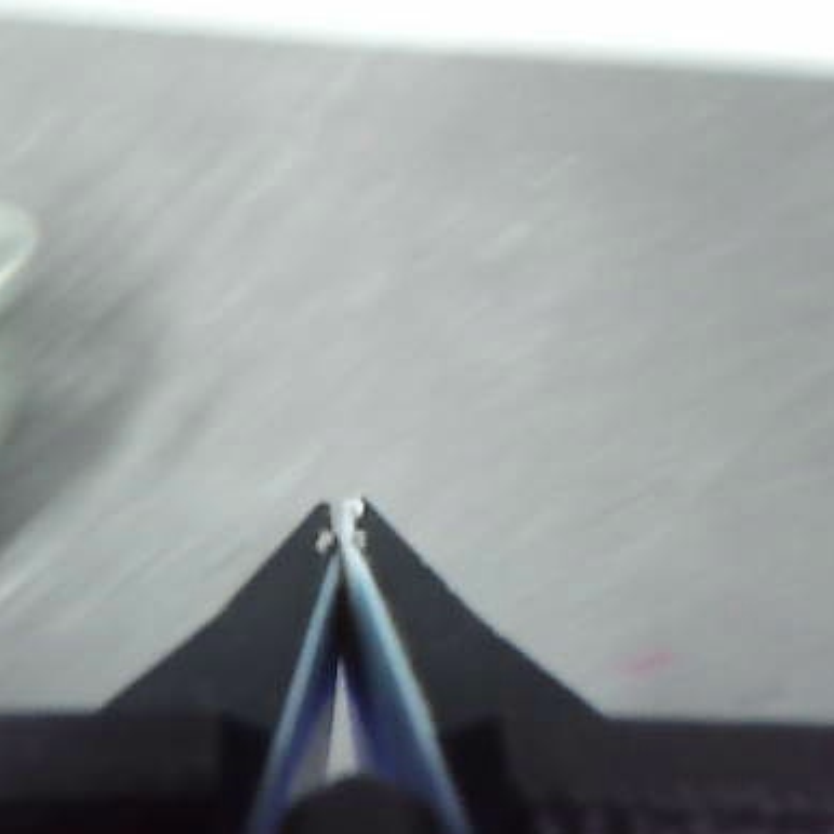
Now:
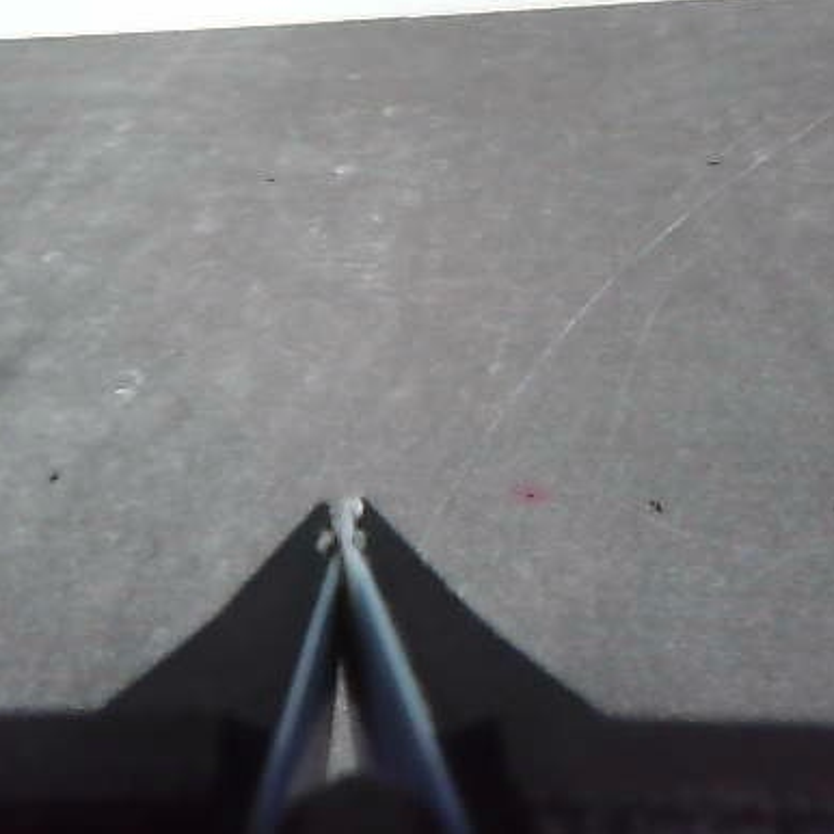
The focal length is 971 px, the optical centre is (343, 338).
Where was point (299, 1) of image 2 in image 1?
[475, 13]
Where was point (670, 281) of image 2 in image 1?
[817, 435]
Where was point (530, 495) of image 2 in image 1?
[661, 658]
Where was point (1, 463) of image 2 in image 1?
[191, 529]
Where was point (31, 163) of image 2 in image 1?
[211, 179]
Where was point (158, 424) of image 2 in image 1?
hidden
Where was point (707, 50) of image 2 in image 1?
out of view
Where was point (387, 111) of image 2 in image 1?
[554, 168]
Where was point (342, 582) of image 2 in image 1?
on the gripper
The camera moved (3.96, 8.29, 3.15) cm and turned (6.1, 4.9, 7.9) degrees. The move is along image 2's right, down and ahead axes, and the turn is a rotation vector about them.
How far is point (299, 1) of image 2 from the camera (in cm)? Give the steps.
In image 1: (475, 13)
Lens distortion: small
Corrected for the turn = (475, 13) rotated by (-6.1, -4.9, -7.9) degrees = (352, 117)
Disparity in y = 117 - 1 = 116 px
Pixels from centre = 117 - 338 = -221 px
Depth = (focal length × move down - pixels from centre × move ahead) / disparity = (971 × 8.29 - (-221) × 3.15) / 116 = (8049.59 - (-696.15)) / 116 = 8745.74 / 116 = 75.4 cm
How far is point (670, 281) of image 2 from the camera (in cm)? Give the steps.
In image 1: (817, 435)
Lens distortion: small
Corrected for the turn = (817, 435) rotated by (-6.1, -4.9, -7.9) degrees = (739, 476)
Disparity in y = 476 - 281 = 195 px
Pixels from centre = 476 - 338 = 138 px
Depth = (focal length × move down - pixels from centre × move ahead) / disparity = (971 × 8.29 - 138 × 3.15) / 195 = (8049.59 - 434.7) / 195 = 7614.89 / 195 = 39.1 cm
